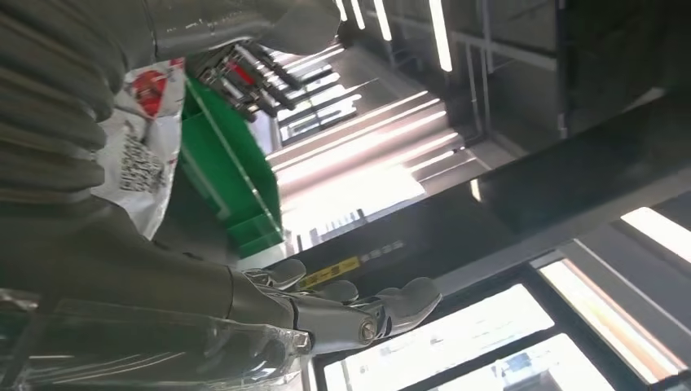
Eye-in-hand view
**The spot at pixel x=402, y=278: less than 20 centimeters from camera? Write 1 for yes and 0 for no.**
0

